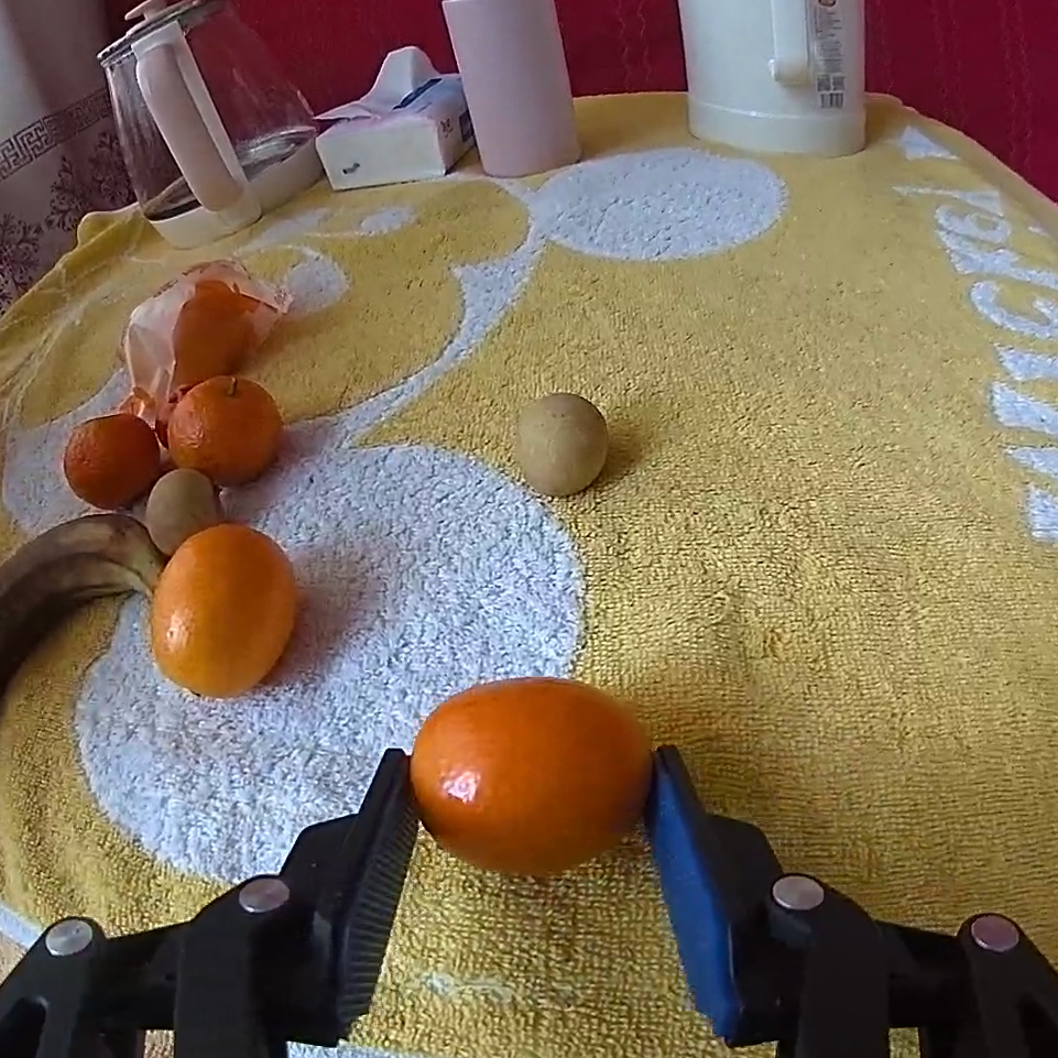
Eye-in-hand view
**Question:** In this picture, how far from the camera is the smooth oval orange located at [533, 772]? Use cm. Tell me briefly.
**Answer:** The camera is 10.0 cm from the smooth oval orange located at [533, 772].

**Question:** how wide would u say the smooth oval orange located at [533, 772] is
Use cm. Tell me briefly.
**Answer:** Just about 3.9 cm.

